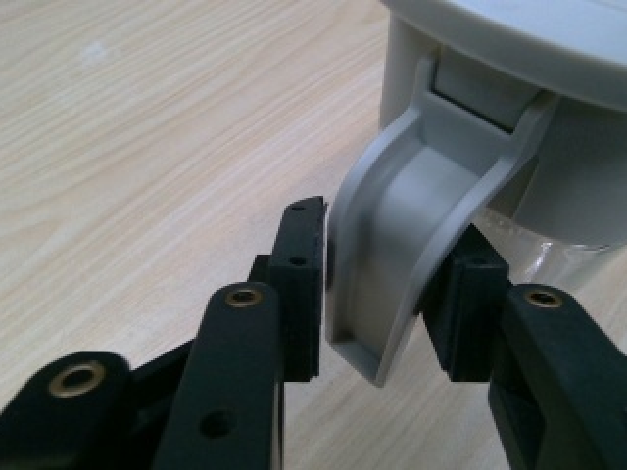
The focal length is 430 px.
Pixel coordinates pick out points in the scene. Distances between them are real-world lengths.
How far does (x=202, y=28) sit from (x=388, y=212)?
0.794 ft

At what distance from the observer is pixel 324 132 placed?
209mm

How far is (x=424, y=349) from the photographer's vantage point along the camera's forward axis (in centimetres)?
14.6

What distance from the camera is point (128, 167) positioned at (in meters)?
0.205

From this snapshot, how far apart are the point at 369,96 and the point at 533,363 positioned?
0.184 metres

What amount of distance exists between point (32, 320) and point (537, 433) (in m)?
0.173

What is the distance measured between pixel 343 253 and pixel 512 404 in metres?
0.040

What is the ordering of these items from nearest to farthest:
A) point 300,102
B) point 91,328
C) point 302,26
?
point 91,328
point 300,102
point 302,26

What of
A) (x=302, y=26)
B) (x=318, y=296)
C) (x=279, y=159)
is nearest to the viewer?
(x=318, y=296)

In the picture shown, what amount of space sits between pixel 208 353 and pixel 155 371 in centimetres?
1.4

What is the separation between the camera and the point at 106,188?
0.198 m

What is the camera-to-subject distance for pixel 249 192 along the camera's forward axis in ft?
0.627

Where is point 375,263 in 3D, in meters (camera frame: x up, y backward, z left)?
(-0.005, -0.080, -0.012)

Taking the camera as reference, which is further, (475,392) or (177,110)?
(177,110)

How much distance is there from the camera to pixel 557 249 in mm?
82

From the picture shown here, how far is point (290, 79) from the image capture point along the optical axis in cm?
23.2

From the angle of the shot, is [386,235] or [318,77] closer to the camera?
[386,235]

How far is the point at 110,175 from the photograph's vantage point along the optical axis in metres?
0.203

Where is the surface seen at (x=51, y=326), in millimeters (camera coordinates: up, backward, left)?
(-34, -163, 97)

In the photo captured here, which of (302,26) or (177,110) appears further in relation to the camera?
(302,26)

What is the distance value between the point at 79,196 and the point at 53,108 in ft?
0.224

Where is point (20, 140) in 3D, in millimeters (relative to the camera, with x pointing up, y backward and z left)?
(47, -220, 145)

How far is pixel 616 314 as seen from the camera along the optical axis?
14.8 centimetres
